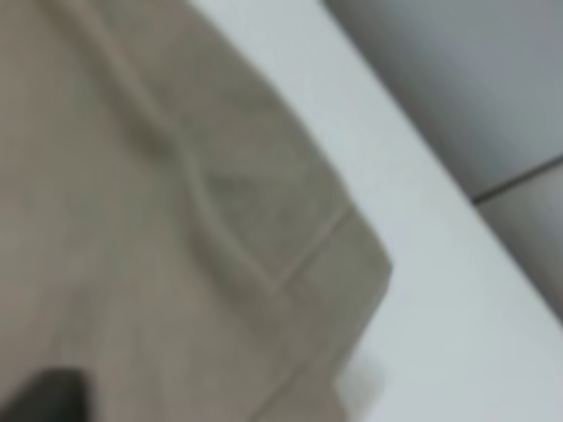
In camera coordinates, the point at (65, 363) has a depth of 25.3 centimetres.
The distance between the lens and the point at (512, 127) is 33.4 centimetres.
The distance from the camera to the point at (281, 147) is 29.8 centimetres.
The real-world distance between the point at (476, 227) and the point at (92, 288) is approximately 13.6 centimetres.
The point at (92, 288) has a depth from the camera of 26.1 centimetres.
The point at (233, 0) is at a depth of 31.8 centimetres.
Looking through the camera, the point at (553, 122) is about 32.2 centimetres away.
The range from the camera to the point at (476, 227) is 34.4 centimetres.
